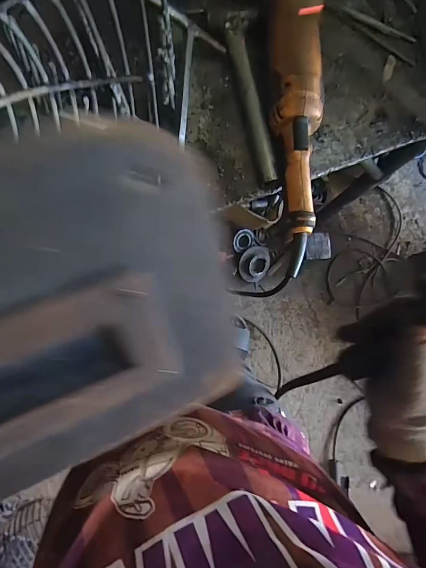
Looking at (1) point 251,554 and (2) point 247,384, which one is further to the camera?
(2) point 247,384

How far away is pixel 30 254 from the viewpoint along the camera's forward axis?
0.443ft

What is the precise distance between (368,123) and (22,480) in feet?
1.732

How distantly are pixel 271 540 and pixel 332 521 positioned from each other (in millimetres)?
60

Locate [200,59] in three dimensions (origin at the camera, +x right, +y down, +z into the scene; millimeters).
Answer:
(-16, -296, 445)

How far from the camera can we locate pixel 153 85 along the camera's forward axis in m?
0.334

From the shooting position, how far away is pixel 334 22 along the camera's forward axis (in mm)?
465

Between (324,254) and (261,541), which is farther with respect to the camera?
(324,254)

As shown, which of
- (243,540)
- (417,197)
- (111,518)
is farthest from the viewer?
(417,197)

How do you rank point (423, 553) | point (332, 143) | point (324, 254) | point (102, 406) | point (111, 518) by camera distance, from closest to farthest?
point (102, 406) → point (111, 518) → point (423, 553) → point (332, 143) → point (324, 254)

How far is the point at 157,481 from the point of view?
10.01 inches

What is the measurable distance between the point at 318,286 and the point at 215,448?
1150 mm

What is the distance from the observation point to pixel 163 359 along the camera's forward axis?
18.9 centimetres

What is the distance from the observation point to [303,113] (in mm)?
380

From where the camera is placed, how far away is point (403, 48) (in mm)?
466

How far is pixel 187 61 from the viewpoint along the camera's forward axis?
39.8cm

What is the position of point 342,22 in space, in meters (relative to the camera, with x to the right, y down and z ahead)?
(0.178, -0.361, 0.467)

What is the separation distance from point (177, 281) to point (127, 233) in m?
0.036

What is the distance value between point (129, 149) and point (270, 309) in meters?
1.219

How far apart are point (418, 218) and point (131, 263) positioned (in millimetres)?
1567

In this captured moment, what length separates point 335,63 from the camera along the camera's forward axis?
1.515 ft

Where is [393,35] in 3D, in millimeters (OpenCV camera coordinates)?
(251, -345, 470)

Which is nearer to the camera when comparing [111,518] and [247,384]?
[111,518]
